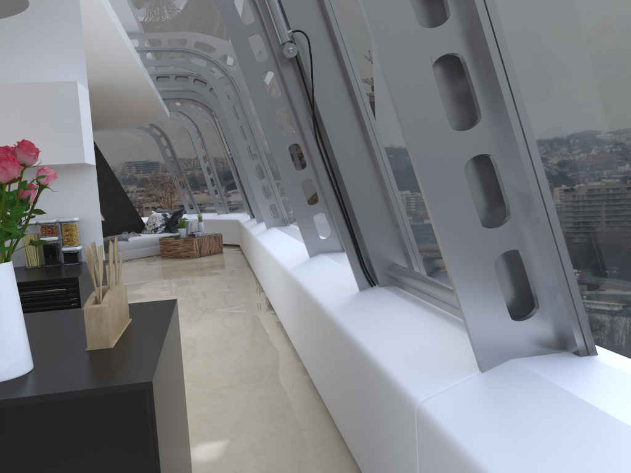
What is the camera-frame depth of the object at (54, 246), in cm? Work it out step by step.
Edge pixels: (22, 242), (80, 242)
Actual size across the view: about 39.6 cm
Size in the image = 80 - 22 = 58 px
Focal length: about 550 px
Distance from the camera = focal length * actual size / size in the image = 550 * 39.6 / 58 = 375.5 cm
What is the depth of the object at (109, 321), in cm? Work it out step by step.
Edge pixels: (107, 285), (107, 348)
Actual size across the view: about 20.0 cm
Size in the image = 348 - 285 = 63 px
Distance from the camera = focal length * actual size / size in the image = 550 * 20.0 / 63 = 174.6 cm
